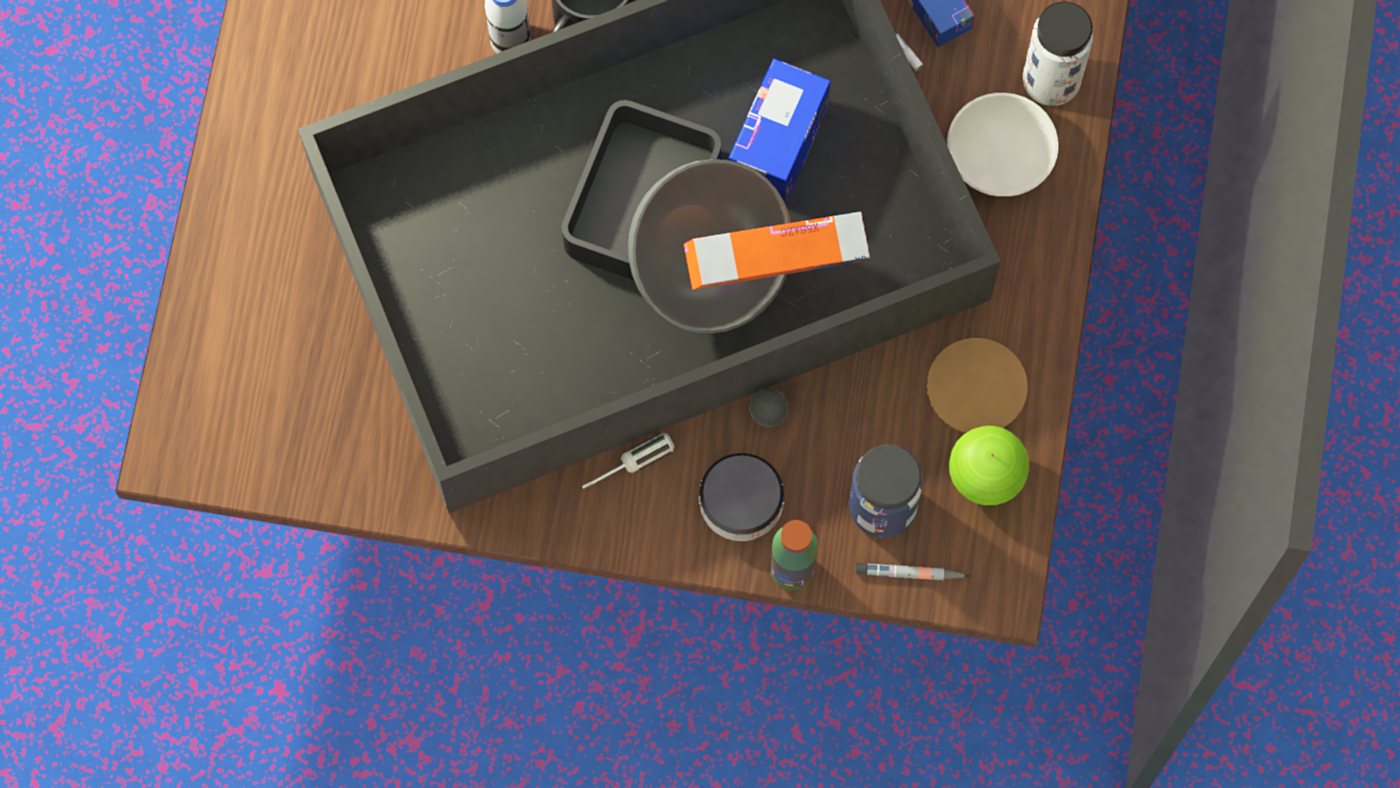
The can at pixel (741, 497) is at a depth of 11.2 ft.
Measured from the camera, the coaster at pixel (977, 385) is 11.4 ft away.
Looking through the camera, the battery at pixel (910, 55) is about 11.8 ft away.
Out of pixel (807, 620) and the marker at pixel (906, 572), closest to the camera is the marker at pixel (906, 572).
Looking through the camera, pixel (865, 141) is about 11.7 ft away.
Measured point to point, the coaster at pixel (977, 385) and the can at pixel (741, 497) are 0.9 ft apart.
